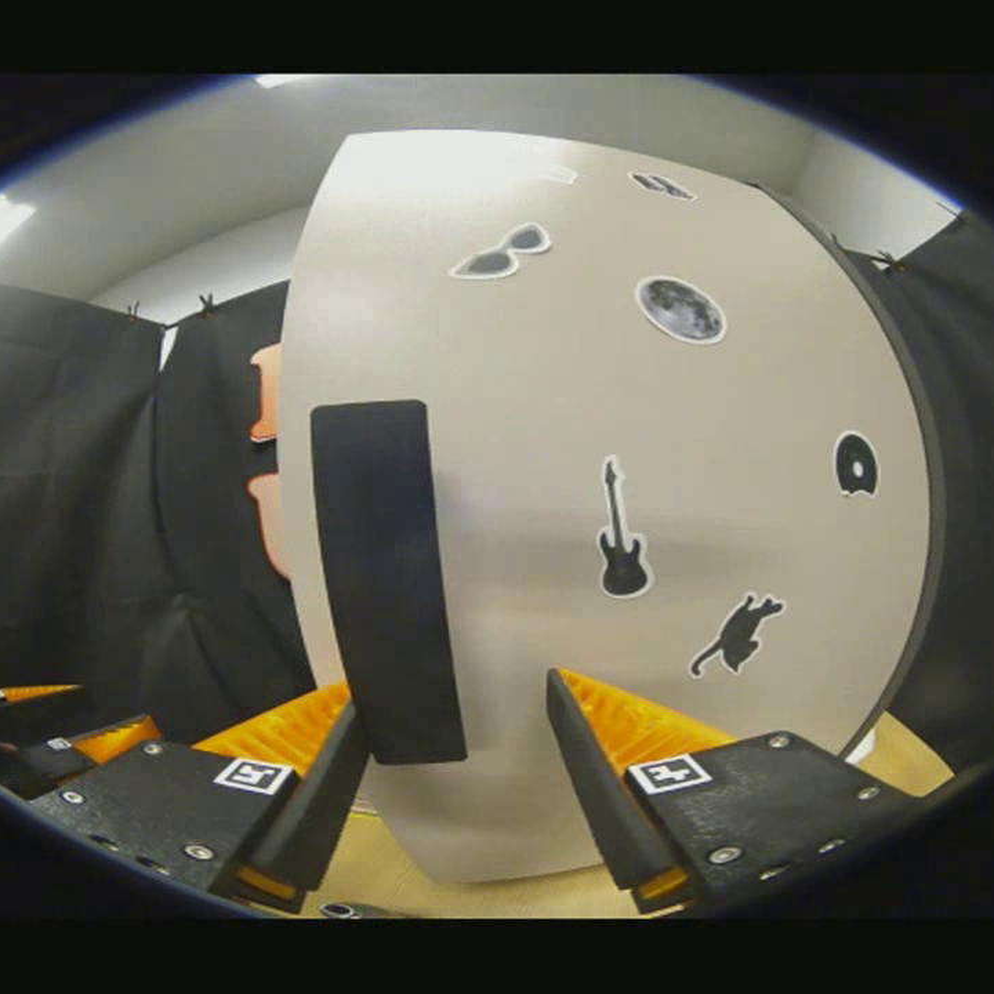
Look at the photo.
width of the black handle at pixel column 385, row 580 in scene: 32 millimetres
